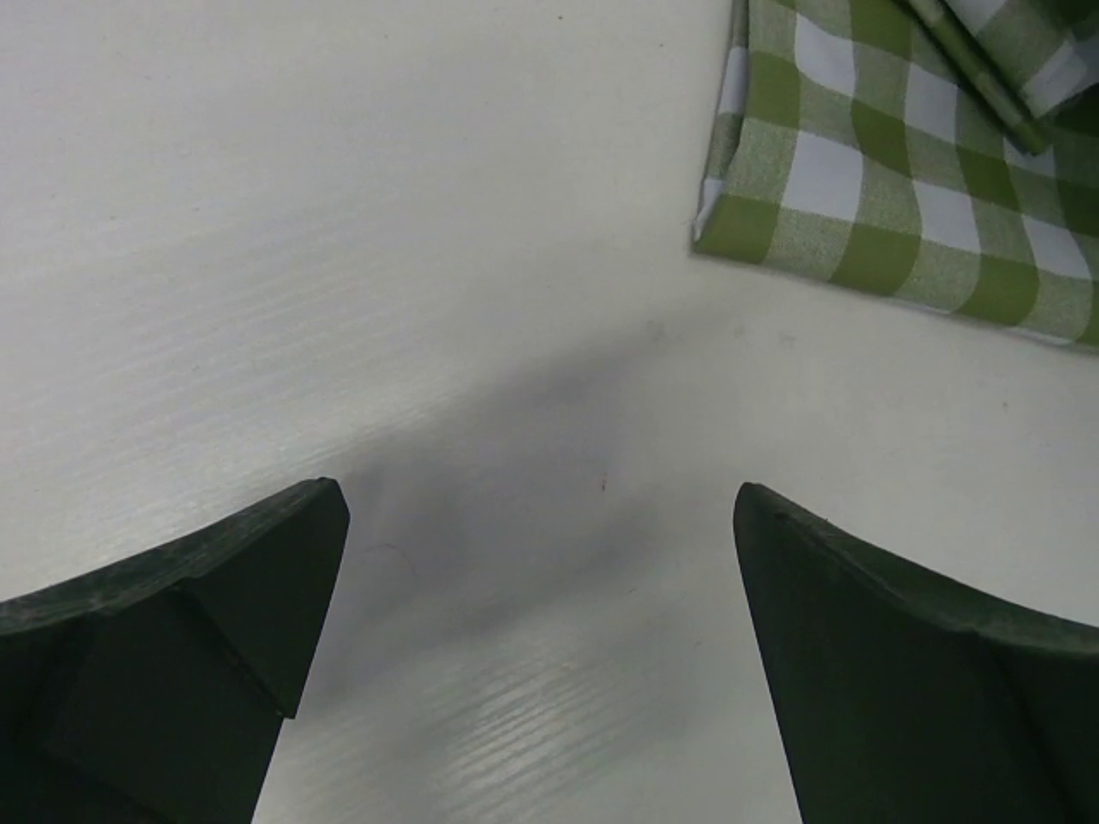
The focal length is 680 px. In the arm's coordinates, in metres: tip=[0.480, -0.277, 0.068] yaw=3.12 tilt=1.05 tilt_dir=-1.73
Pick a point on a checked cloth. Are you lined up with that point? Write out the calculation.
Checked cloth: at (880, 124)
Going straight down, the gripper lands at: (493, 499)
Gap right in the image ≈ 0.136 m
Gap up in the image ≈ 0.135 m
Image right, in the arm's axes = (cos(yaw), sin(yaw)) = (cos(3.12), sin(3.12)) = (-1.000, 0.022)
Image up, in the arm's axes = (-sin(yaw), cos(yaw)) = (-0.022, -1.000)
Move = gap right * image right + gap up * image up = 0.136 * (-1.000, 0.022) + 0.135 * (-0.022, -1.000) = (-0.139, -0.132) m
Goal = tip + move = (0.480, -0.277) + (-0.139, -0.132) = (0.341, -0.409) m
Length of the move = sqrt((-0.139)^2 + (-0.132)^2) = 0.192 m
Lined up (within 0.02 m)? 0.192 >= 0.02, so no
